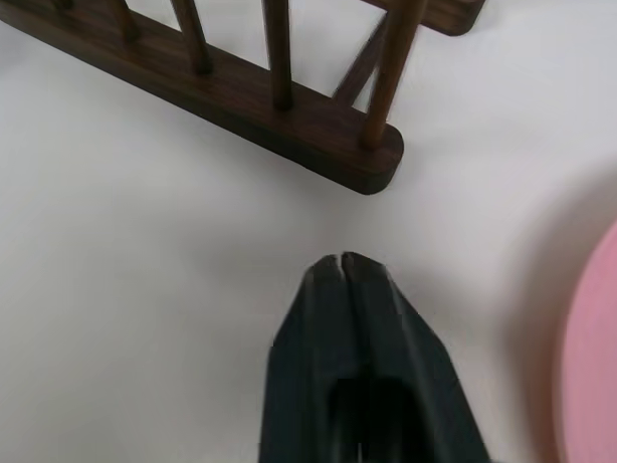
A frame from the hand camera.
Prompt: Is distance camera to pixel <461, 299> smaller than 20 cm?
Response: yes

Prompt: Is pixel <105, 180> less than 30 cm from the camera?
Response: yes

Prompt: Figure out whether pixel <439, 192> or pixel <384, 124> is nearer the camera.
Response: pixel <384, 124>

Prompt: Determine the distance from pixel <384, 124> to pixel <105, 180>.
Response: roughly 11.2 cm

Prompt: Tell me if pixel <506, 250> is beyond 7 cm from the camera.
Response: yes

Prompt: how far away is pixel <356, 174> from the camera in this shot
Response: roughly 14.8 cm

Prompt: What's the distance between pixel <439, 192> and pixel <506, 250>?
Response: roughly 3.3 cm

